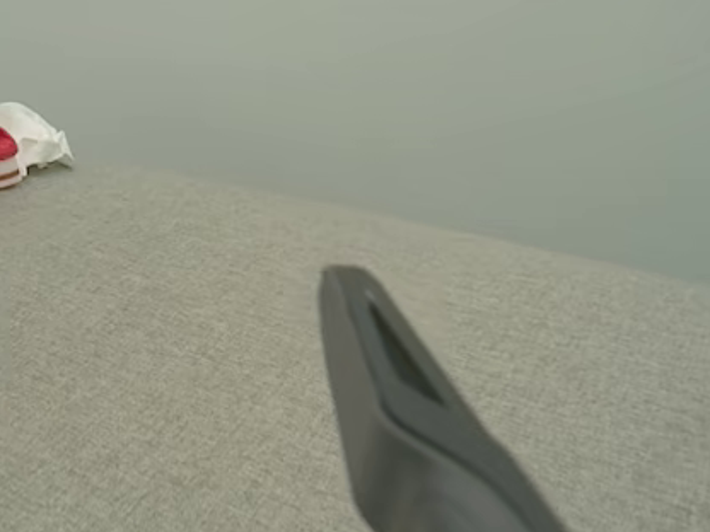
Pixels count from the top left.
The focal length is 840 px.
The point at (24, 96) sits 34.6 inches from the camera.
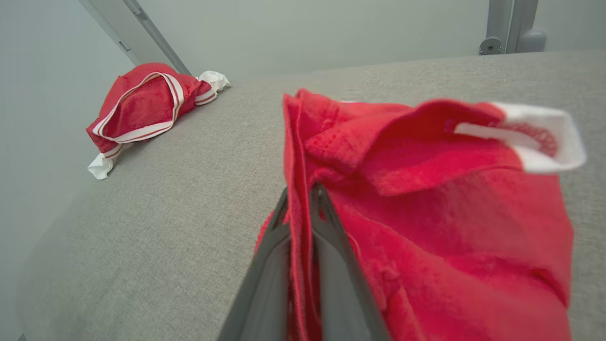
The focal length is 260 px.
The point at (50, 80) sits 26.4 inches from the camera.
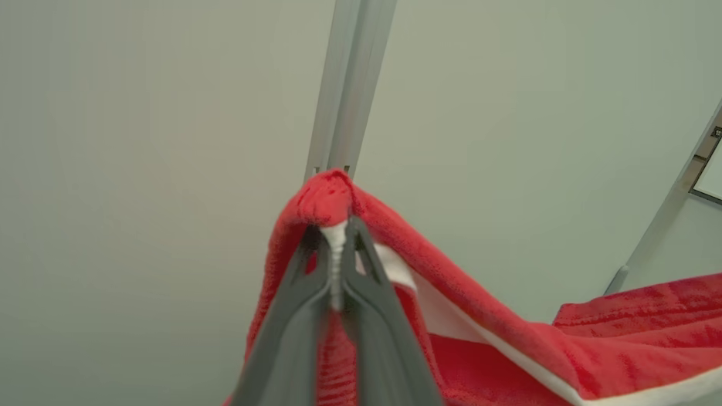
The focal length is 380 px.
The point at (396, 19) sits 16.9 inches from the camera.
